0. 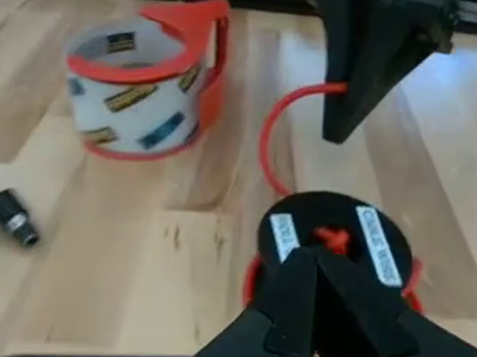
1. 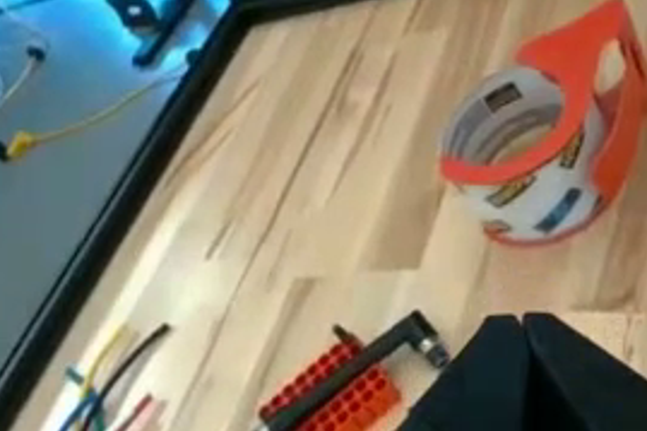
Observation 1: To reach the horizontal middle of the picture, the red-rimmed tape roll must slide left.
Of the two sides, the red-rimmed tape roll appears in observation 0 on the left.
